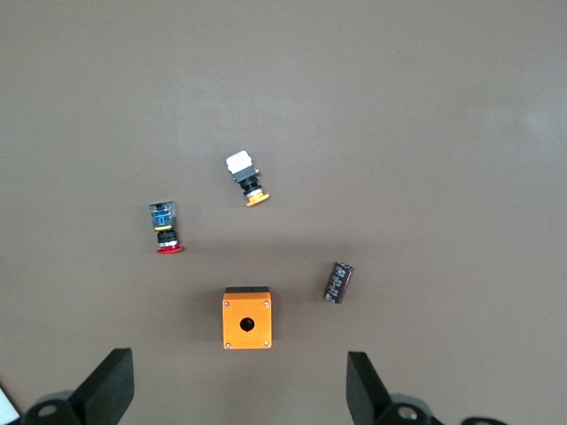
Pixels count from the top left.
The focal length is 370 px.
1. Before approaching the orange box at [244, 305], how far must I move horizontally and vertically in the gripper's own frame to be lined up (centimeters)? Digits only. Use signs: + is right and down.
-1.9, 9.9
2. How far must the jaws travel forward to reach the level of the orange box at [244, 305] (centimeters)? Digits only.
36.7
